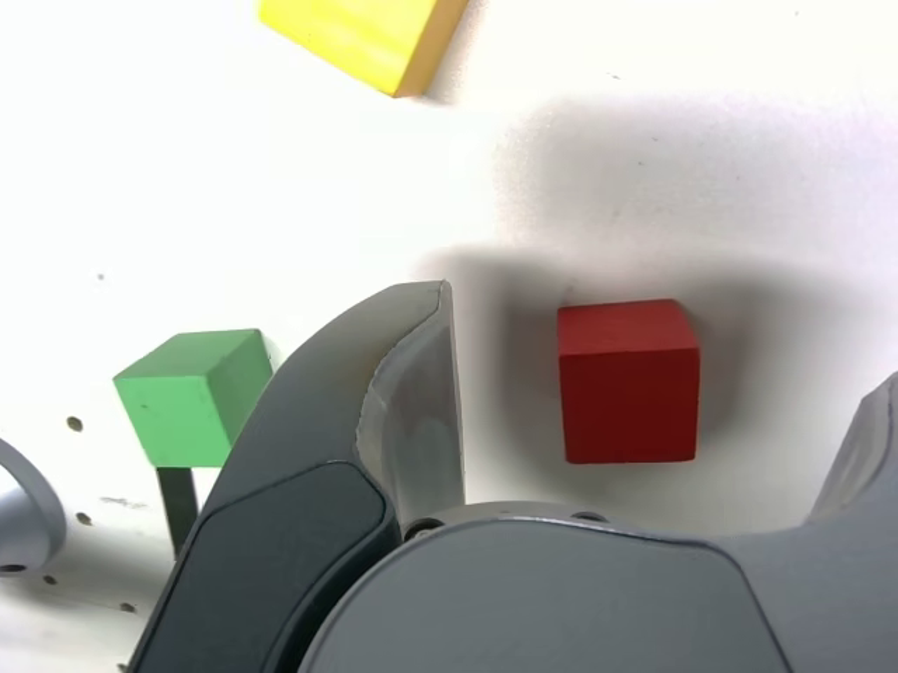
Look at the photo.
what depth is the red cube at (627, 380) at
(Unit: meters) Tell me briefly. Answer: In this image, the depth of the red cube at (627, 380) is roughly 0.161m.
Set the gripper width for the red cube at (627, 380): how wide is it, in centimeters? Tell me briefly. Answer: A grasp on the red cube at (627, 380) requires a jaw opening of about 4.0cm.
